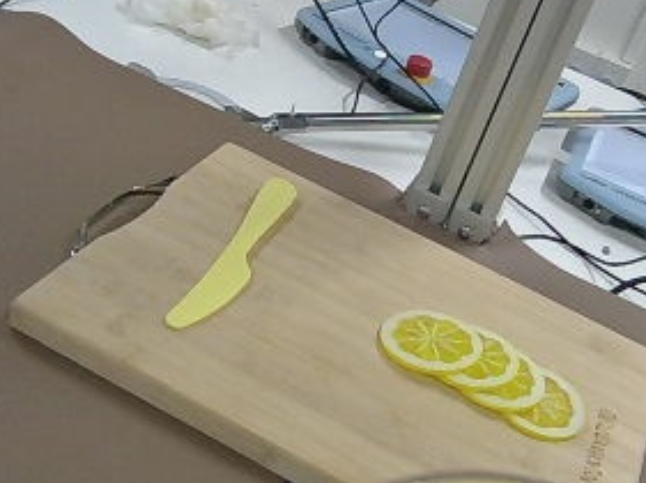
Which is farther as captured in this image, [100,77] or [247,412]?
[100,77]

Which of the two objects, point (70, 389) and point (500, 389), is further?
point (500, 389)

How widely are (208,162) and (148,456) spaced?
0.805 ft

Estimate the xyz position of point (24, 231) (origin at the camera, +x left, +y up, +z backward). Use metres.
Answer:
(0.173, 0.006, -0.628)

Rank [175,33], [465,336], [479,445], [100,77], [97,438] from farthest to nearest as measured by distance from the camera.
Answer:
[175,33] > [100,77] > [465,336] > [479,445] > [97,438]

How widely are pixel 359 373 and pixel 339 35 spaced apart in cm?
67.3

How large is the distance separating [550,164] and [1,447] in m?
0.762

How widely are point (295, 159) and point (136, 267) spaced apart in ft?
0.642

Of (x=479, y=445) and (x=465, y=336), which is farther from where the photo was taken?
(x=465, y=336)

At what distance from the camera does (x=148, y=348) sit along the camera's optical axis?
552 millimetres

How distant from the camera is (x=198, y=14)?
1136 millimetres

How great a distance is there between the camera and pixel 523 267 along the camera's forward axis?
0.730m

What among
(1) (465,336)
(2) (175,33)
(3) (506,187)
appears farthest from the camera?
(2) (175,33)

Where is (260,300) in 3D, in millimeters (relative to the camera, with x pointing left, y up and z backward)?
(35, -33, -609)

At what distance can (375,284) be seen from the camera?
0.652m

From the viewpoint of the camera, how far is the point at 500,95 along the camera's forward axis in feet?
2.254

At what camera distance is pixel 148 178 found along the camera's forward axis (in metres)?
0.707

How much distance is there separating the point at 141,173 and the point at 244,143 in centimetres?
9.3

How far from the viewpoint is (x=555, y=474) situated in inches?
22.04

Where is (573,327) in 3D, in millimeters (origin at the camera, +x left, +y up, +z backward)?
(-160, -55, -676)

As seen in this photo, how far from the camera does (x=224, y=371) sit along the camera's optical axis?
0.554 m

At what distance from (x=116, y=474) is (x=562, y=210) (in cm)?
65.6

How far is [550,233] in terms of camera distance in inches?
39.69
